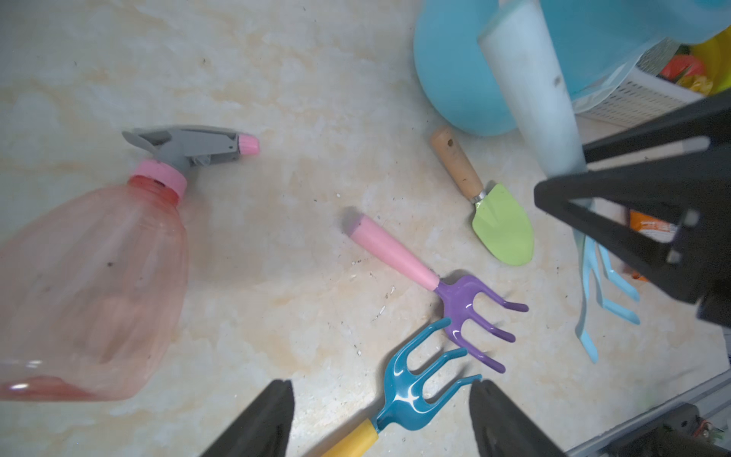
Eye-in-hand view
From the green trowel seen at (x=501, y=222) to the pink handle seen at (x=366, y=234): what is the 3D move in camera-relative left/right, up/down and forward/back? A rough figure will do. Left 16cm, down 1cm, back 7cm
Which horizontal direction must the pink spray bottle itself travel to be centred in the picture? Right
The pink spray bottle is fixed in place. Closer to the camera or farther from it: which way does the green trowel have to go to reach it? Closer
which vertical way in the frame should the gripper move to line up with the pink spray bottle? Up
